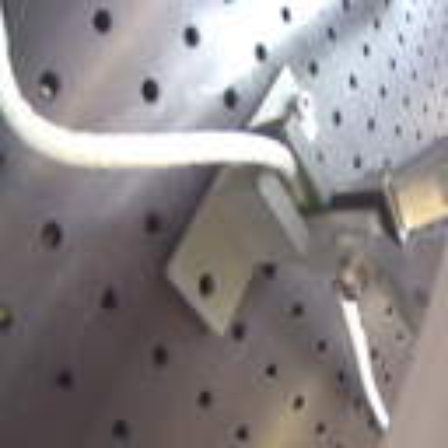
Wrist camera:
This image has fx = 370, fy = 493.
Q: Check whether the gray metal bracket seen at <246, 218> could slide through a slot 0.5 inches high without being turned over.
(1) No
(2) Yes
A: (1)
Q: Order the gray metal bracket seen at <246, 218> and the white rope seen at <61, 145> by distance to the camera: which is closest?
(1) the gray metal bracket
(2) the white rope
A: (2)
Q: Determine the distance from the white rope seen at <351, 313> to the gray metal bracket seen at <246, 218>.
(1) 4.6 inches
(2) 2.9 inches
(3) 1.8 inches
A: (2)
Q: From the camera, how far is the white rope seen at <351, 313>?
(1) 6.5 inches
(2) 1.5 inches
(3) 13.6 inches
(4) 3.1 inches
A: (1)
